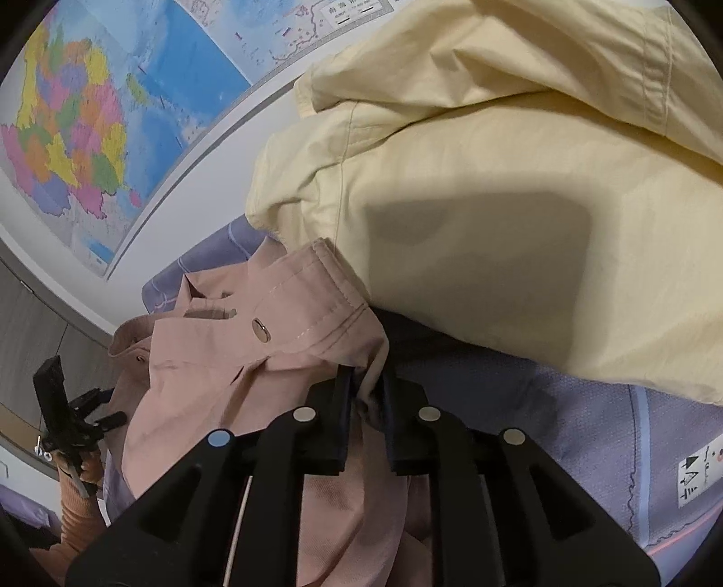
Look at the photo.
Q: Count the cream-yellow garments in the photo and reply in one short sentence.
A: There is one cream-yellow garment.
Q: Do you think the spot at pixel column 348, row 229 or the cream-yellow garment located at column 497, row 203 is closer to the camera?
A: the cream-yellow garment located at column 497, row 203
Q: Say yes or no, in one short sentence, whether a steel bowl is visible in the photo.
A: No, there is no steel bowl visible.
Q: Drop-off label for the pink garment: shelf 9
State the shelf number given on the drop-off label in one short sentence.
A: The label gives shelf 9.
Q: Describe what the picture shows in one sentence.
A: A black gripper is at a dusty pink garment beside a large cream-yellow one, with a blue-grey fabric beneath them, a colourful map in the background and another black gripper at the left.
